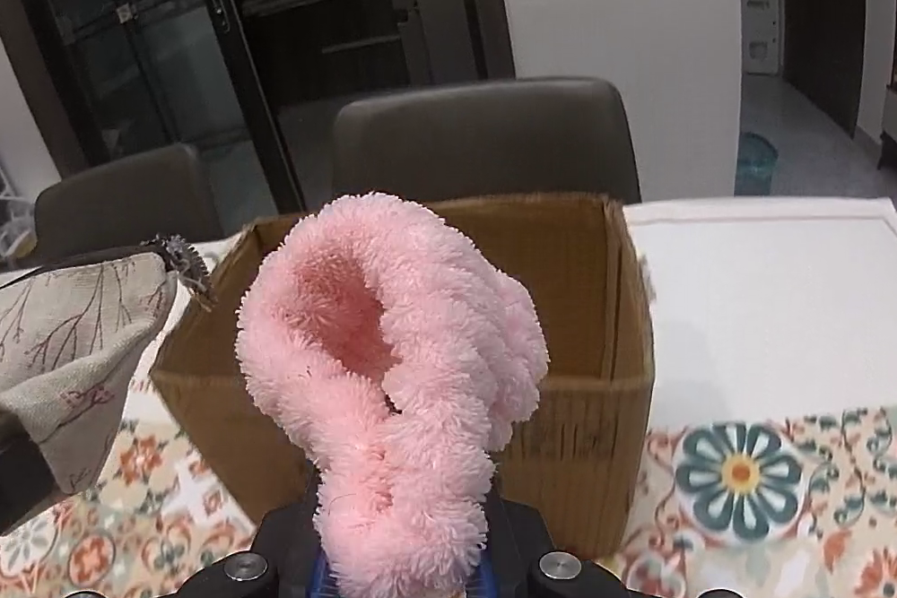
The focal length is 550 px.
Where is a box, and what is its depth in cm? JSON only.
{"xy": [572, 461], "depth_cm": 21.6}
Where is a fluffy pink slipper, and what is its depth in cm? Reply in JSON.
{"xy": [398, 295], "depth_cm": 9.6}
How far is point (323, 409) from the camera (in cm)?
9.7
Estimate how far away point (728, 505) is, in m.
0.282
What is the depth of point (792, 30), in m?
2.330
